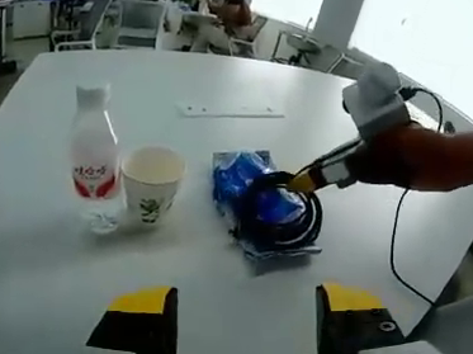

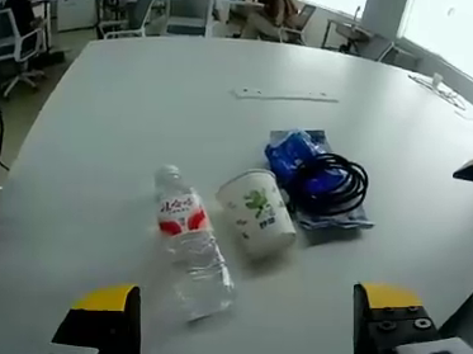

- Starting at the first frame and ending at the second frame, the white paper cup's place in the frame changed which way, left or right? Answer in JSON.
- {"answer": "right"}
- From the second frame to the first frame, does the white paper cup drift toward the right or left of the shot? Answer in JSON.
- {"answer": "left"}
